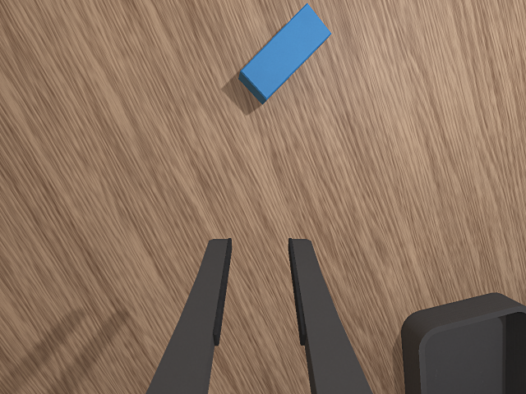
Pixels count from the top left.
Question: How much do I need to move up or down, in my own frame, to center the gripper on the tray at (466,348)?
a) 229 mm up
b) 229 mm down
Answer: b

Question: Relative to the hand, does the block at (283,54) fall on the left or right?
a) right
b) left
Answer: a

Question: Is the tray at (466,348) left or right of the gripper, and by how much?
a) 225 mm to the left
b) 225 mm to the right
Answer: b

